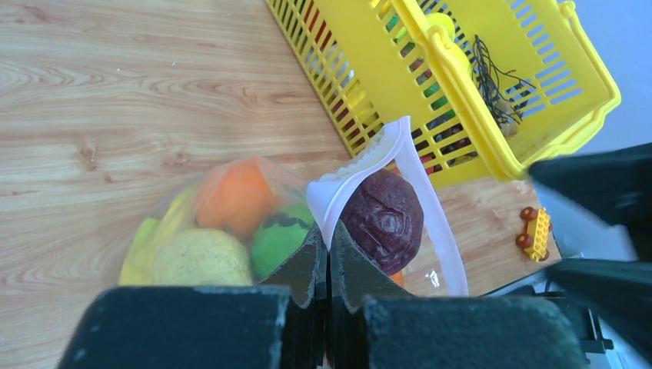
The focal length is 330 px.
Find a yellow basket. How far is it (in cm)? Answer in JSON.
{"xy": [367, 72], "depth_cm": 39.3}
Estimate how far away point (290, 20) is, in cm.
48.8
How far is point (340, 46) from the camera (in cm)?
41.1
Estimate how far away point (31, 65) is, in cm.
35.6
